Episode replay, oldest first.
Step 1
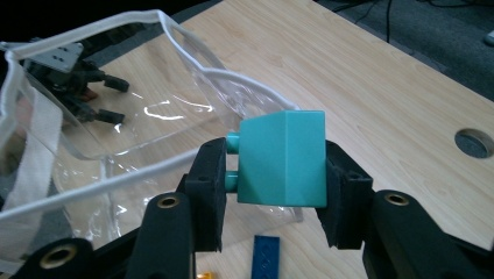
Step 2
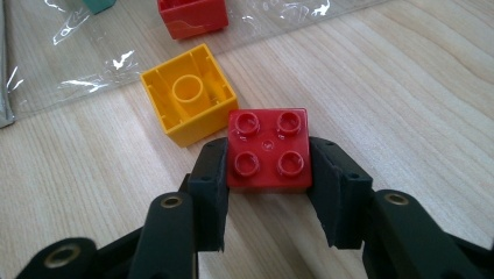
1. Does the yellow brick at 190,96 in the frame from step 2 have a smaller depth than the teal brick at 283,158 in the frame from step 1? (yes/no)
no
